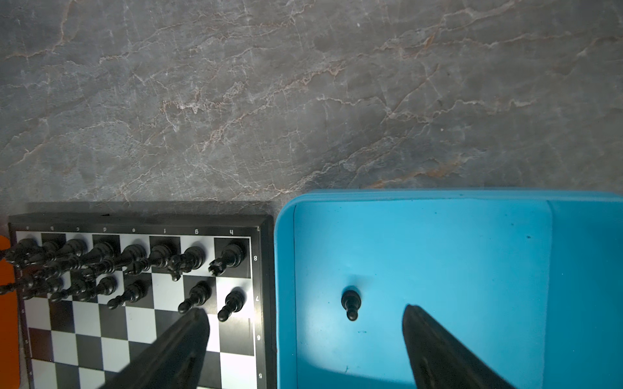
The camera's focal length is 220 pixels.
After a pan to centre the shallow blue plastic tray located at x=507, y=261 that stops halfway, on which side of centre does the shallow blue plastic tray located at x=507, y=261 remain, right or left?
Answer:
Right
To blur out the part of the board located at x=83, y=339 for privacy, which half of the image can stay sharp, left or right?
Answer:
Right
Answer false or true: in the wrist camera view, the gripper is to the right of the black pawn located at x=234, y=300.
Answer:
True
